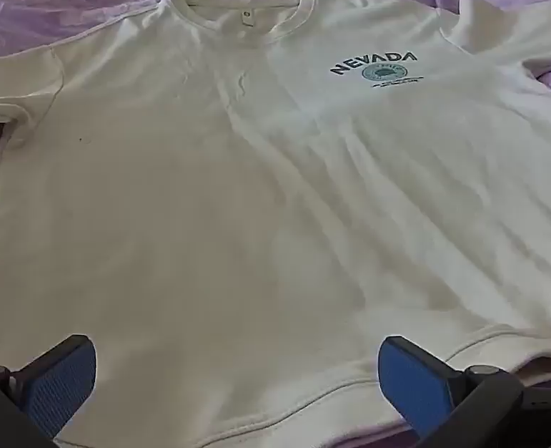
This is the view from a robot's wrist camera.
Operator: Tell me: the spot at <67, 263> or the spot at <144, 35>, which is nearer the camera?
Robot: spot at <67, 263>
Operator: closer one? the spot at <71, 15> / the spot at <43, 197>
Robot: spot at <43, 197>
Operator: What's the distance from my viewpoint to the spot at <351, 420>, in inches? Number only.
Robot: 7.3
